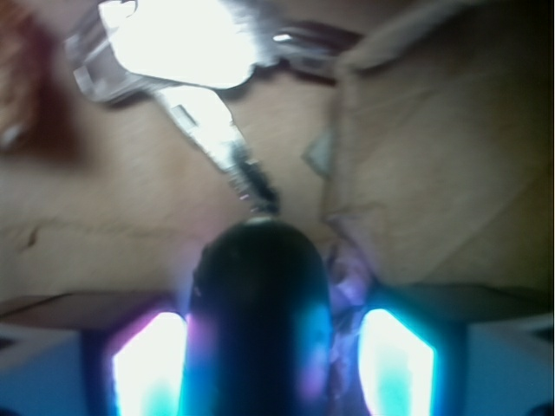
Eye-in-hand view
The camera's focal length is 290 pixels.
<question>Would you say the spot at pixel (352, 308) lies more than 1 inch from where the camera is?
A. No B. Yes</question>
<answer>B</answer>
<question>Would the spot at pixel (292, 48) be more than 5.4 inches from the camera in this shot?
A. No B. Yes</question>
<answer>A</answer>
<question>How far from the camera would you say the spot at pixel (502, 112) is?
A. 1.3 inches B. 0.5 inches C. 2.3 inches D. 0.8 inches</question>
<answer>C</answer>
<question>Quick check: how far is the spot at pixel (306, 61) from the spot at pixel (148, 251)?
A. 1.4 inches B. 2.0 inches C. 2.8 inches D. 4.0 inches</question>
<answer>B</answer>
<question>Tell me the distance from the viewpoint to the spot at pixel (206, 29).
A. 0.4 inches B. 2.1 inches C. 1.2 inches D. 0.7 inches</question>
<answer>B</answer>
<question>Not the pixel distance, the real one: how far is the spot at pixel (143, 191) from the spot at pixel (352, 308)?
A. 2.0 inches B. 4.3 inches</question>
<answer>A</answer>
